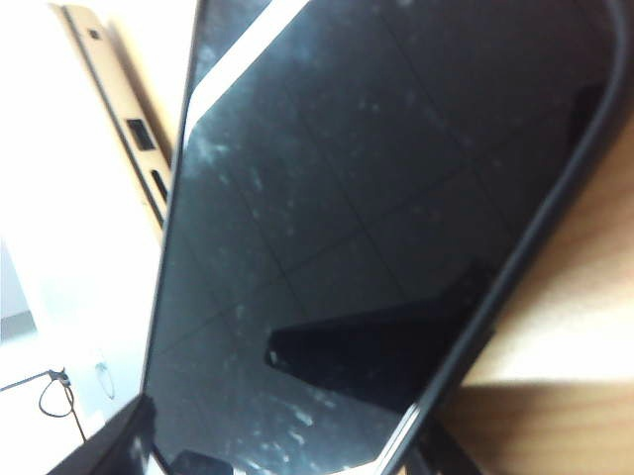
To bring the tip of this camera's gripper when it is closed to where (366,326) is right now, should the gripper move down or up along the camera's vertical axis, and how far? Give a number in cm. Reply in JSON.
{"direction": "up", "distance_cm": 1.9}

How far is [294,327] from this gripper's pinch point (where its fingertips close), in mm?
18

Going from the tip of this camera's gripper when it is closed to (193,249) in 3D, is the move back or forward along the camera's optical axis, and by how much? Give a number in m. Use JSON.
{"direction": "forward", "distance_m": 0.021}

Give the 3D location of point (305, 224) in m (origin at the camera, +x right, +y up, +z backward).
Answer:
(-0.003, 0.002, -0.092)

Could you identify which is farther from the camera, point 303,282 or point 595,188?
point 303,282

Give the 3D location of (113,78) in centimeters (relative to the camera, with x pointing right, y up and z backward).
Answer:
(-7.7, 5.8, -16.7)

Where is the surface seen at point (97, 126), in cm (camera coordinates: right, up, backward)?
(-7.9, 3.8, -15.8)

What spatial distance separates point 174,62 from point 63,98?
0.06m

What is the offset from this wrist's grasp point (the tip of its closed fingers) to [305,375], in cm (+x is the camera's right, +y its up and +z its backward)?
(0.5, 0.5, -0.8)

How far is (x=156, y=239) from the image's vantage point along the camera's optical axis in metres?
0.15

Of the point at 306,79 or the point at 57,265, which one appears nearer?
the point at 306,79

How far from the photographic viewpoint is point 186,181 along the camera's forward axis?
0.11 metres

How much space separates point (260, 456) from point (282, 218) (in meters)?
0.07

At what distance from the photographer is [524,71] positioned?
2.49 inches

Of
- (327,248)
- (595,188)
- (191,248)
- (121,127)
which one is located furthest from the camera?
(121,127)

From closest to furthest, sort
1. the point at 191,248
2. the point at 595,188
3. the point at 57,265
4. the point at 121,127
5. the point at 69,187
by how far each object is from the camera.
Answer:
the point at 595,188
the point at 191,248
the point at 121,127
the point at 69,187
the point at 57,265

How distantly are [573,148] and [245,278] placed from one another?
73 mm

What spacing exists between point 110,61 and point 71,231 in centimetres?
9.0

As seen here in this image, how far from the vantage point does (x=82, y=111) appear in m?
0.16

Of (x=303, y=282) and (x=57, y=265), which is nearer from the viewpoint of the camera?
(x=303, y=282)

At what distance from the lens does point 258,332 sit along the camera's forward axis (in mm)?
111

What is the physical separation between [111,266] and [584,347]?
0.566 feet

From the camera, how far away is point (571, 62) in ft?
0.20

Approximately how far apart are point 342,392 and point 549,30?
7.7cm

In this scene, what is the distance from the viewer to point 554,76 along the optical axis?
2.44 inches

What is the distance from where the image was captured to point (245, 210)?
4.00 inches

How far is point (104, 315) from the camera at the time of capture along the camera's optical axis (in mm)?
217
